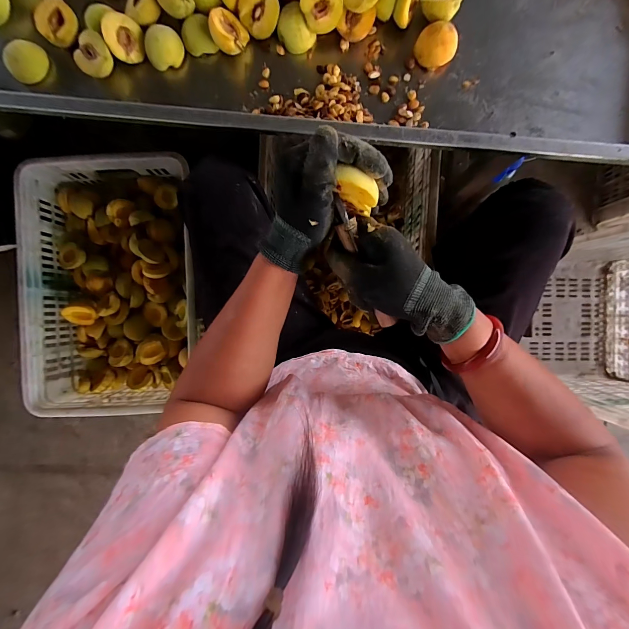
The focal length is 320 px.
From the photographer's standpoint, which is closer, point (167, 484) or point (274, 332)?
point (167, 484)

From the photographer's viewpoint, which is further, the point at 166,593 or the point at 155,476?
the point at 155,476

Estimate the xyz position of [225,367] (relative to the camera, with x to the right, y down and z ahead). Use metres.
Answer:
(-0.092, 0.055, 0.328)

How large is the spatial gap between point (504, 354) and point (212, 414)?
11.36 inches

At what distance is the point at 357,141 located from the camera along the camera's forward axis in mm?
249

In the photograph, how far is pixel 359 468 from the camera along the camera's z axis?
0.830 feet

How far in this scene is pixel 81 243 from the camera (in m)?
0.707

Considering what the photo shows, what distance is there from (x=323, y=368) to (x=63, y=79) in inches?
24.40

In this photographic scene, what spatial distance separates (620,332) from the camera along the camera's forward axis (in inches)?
32.16

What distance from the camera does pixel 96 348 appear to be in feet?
2.494

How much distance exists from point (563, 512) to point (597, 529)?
2.0 cm

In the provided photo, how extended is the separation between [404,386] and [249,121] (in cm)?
42.6

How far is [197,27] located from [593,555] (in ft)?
2.360

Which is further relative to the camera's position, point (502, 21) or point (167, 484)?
point (502, 21)

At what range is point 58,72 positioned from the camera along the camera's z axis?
20.05 inches

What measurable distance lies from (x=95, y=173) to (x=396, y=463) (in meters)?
0.805

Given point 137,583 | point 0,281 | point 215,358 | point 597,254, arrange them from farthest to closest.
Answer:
point 0,281 > point 597,254 > point 215,358 > point 137,583

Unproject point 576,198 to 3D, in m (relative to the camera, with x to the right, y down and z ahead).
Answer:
(0.684, -0.302, 0.831)

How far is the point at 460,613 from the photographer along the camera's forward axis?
6.38 inches

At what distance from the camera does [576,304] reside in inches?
33.93

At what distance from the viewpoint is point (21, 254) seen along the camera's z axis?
63.0 centimetres

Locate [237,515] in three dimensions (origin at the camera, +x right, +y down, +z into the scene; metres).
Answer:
(-0.050, 0.130, 0.206)

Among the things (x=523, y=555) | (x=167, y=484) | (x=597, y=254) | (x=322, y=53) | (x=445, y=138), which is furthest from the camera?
(x=597, y=254)
